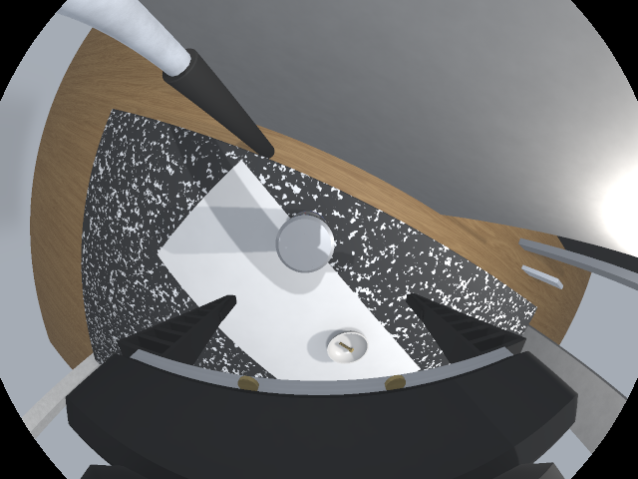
Compute the depth of the bowl at pixel column 349, row 341 in camera coordinates. approximately 39.1 centimetres
what is the distance from camera to pixel column 217, row 44 minus the distance to pixel column 280, row 231 approximately 12.1 centimetres
Please tell me the depth of the can at pixel column 305, row 242 as seen from the camera. approximately 23.5 centimetres
Which is the far one, pixel column 352, row 91 or pixel column 339, row 126? pixel column 339, row 126
Figure out whether pixel column 121, row 150 or pixel column 455, row 95 is nearer the camera. pixel column 455, row 95
depth of pixel column 225, row 369 approximately 40.9 centimetres
Judging from the image, how far is pixel column 225, row 369 from the can at pixel column 305, row 242? approximately 40.1 centimetres
